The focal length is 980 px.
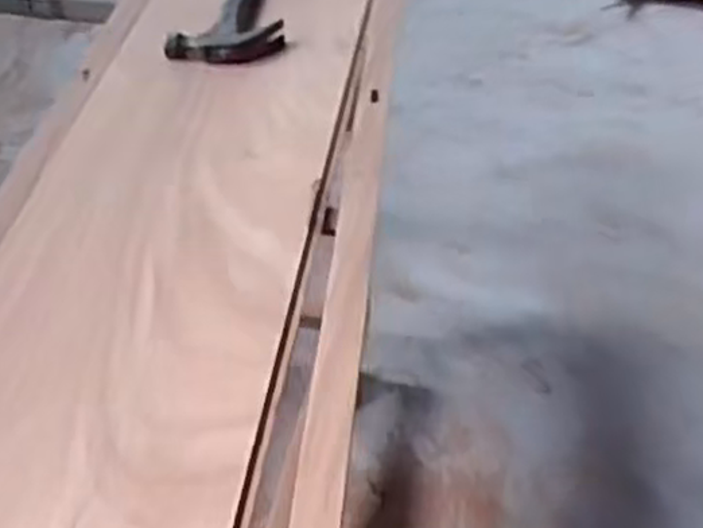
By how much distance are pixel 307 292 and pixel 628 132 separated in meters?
1.556

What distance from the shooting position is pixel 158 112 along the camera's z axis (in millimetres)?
1035

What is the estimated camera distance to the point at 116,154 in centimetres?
99.6

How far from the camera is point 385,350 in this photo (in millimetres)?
1750

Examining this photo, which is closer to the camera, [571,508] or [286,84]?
[286,84]

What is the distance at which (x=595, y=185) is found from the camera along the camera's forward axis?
6.905 ft

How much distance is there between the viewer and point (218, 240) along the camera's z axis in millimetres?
896

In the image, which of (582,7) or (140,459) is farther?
(582,7)

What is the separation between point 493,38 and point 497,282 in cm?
84.1

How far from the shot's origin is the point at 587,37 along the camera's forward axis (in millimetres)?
2481

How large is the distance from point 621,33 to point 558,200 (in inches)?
26.02

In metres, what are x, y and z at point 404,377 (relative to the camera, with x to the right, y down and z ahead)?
(0.093, 0.199, 1.717)

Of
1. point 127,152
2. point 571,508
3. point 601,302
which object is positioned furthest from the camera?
point 601,302

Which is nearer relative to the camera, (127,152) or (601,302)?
(127,152)

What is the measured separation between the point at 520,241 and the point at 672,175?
40.5cm

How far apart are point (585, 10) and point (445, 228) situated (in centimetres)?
92.2

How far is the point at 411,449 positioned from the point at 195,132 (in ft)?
2.593

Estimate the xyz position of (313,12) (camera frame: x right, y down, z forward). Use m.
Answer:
(-0.047, -0.308, 1.188)

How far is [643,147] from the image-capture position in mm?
2184

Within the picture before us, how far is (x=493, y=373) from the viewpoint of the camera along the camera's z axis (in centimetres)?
172.4

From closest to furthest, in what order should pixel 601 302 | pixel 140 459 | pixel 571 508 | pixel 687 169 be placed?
1. pixel 140 459
2. pixel 571 508
3. pixel 601 302
4. pixel 687 169

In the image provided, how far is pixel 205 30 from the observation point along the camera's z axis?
110.5cm

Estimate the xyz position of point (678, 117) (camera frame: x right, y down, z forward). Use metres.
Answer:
(0.748, -0.335, 2.254)
